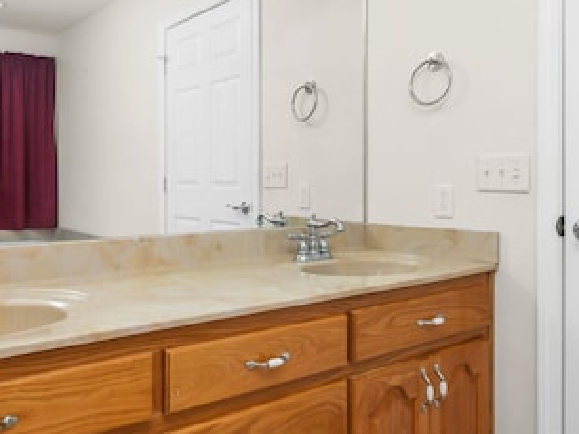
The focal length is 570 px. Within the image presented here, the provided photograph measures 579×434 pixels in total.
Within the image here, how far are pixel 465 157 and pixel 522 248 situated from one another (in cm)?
35

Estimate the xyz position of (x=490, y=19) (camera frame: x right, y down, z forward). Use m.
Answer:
(0.65, -0.65, 1.94)

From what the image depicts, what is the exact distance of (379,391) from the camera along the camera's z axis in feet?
5.29

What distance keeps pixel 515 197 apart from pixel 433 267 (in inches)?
13.4

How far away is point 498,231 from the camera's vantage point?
1.98 meters

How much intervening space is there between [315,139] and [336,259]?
0.47 meters

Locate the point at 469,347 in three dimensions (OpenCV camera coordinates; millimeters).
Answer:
(557, 406, 1927)

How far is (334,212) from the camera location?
2.30 m

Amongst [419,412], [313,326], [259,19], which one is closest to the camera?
[313,326]

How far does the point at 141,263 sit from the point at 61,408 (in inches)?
29.9

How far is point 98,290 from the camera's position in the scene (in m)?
1.46

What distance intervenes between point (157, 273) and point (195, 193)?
0.31 metres

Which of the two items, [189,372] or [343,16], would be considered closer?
[189,372]

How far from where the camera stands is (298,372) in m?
1.41

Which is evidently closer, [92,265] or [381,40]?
[92,265]

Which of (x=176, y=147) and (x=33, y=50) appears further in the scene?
(x=176, y=147)

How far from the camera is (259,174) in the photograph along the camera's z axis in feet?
6.85

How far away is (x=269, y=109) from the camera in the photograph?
2114mm

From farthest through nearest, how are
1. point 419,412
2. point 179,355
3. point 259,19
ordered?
point 259,19
point 419,412
point 179,355

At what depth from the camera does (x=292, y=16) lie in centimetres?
214

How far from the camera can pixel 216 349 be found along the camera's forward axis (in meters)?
1.24

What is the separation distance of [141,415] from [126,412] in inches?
1.5

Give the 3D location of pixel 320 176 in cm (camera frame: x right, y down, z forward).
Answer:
(11, -16, 224)
